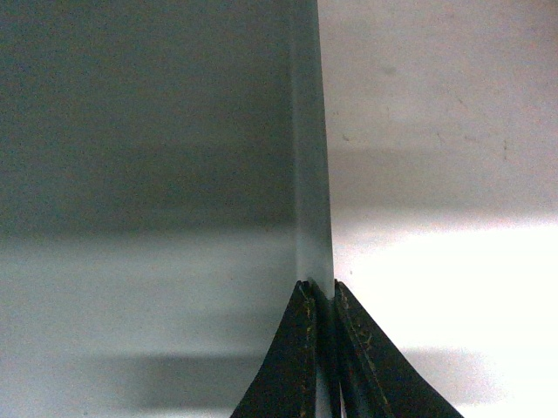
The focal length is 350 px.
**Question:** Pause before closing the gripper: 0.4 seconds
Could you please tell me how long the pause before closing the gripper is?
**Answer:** The pause before closing the gripper is 0.4 seconds.

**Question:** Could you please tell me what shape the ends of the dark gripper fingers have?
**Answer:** The ends of the dark gripper fingers are pointed and taper to narrow tips.

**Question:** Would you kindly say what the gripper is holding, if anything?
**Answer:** Nothing that can be clearly seen.

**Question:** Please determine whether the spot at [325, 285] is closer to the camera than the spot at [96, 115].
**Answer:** yes

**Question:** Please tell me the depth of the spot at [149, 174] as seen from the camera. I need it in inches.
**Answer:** 4.5 inches

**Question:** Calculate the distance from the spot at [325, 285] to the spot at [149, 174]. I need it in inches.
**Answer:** 2.7 inches

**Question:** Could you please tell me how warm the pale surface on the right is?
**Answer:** Sorry, the photo can't show that.

